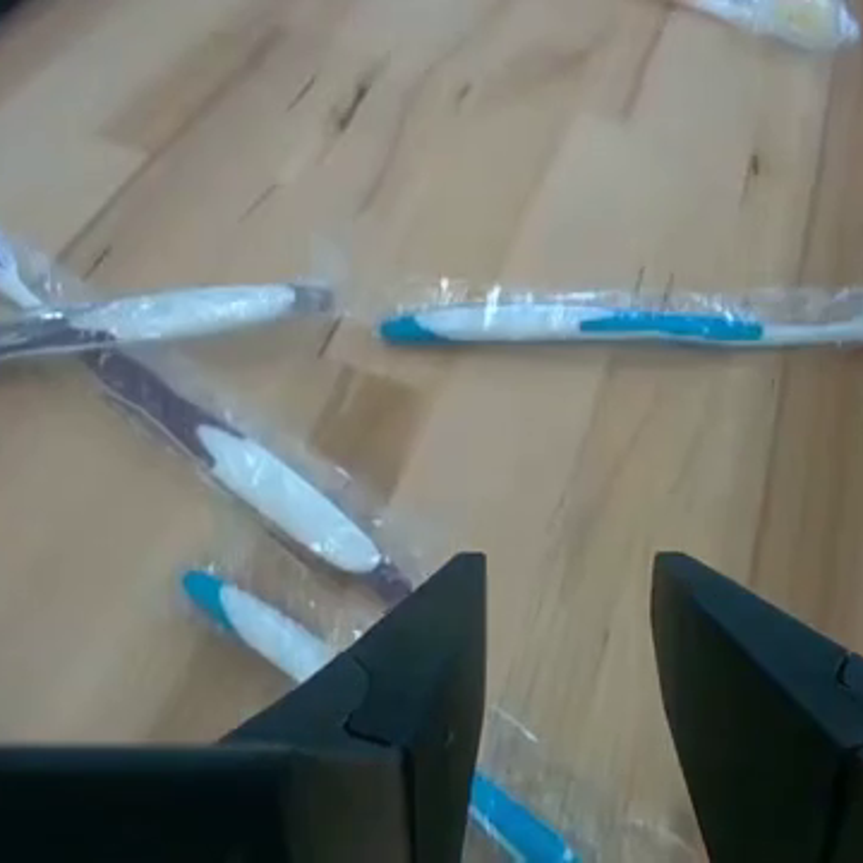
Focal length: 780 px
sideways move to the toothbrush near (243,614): left by 7 cm
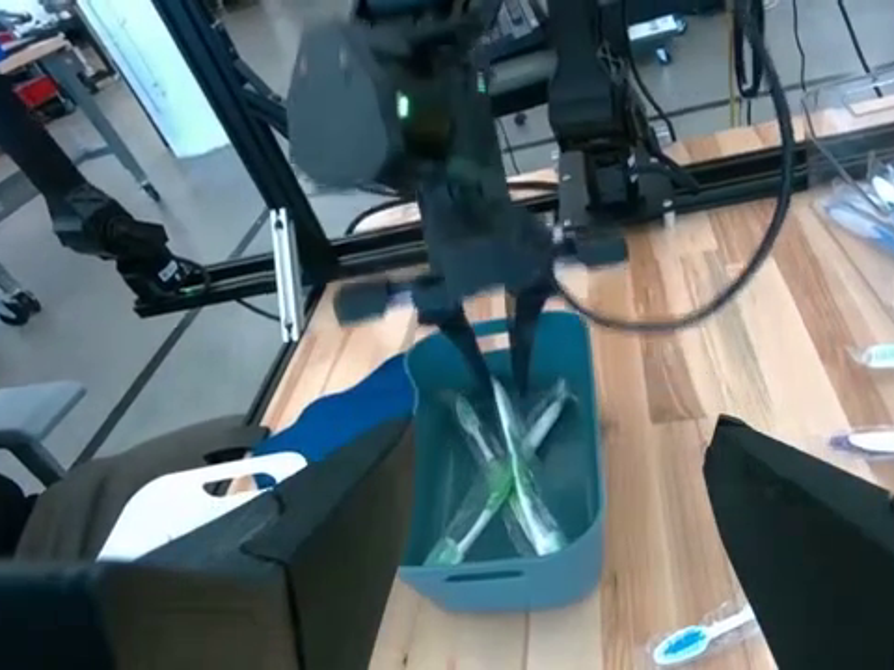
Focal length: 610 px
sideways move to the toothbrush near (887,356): right by 27 cm
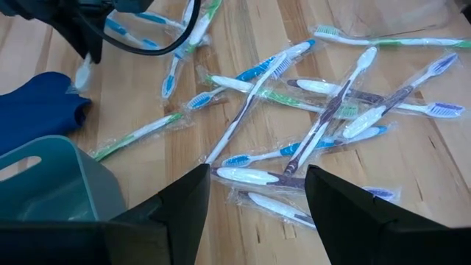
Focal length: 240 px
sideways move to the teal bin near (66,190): left by 21 cm
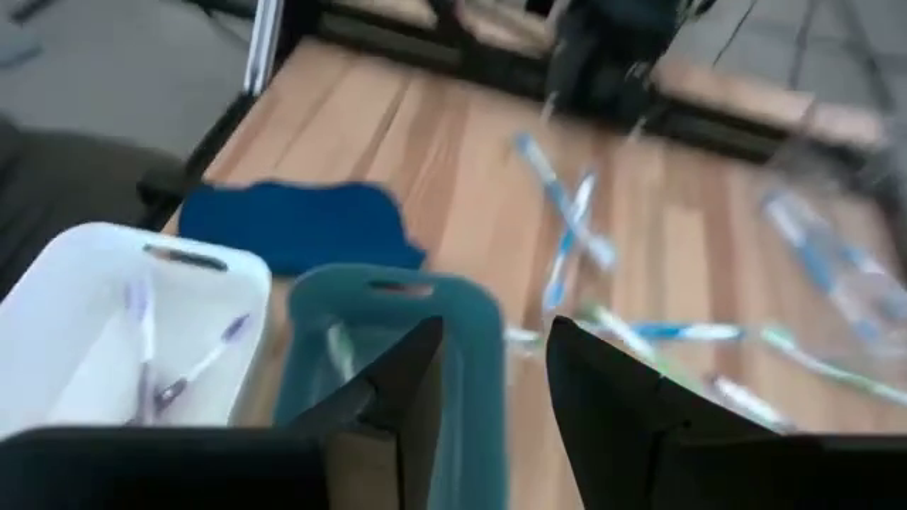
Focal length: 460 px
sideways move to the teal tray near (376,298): left by 7 cm
